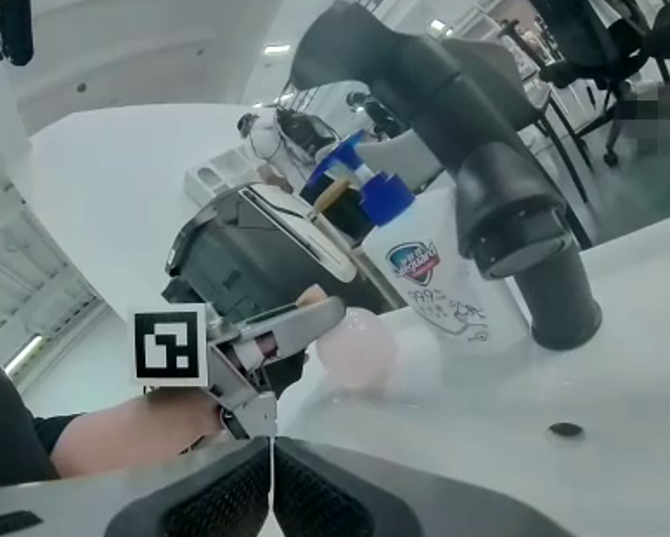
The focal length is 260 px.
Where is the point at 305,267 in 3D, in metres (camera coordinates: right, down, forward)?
(-0.145, -0.006, 1.318)

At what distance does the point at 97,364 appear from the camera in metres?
2.63

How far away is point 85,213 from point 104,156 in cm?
126.9

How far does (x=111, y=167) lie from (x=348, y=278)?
2.48 metres

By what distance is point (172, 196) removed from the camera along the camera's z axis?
224.3cm

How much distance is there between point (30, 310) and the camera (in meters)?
1.82

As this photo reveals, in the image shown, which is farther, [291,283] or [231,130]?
[231,130]

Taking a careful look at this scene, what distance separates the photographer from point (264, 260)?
3.925ft

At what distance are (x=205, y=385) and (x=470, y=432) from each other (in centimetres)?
18.1

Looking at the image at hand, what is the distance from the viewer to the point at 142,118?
235.8cm

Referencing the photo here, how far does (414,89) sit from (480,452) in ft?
0.63

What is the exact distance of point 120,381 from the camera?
2698 millimetres

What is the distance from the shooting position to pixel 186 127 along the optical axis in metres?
2.66

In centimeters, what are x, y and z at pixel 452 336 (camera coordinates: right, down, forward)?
(8.5, 4.6, 18.2)

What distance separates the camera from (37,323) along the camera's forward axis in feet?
6.55

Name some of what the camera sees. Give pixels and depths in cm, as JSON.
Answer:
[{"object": "bottle", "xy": [442, 283], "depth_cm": 16.0}]

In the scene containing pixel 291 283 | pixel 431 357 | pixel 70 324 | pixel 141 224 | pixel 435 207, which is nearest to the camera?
pixel 435 207

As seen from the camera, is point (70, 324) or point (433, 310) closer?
point (433, 310)
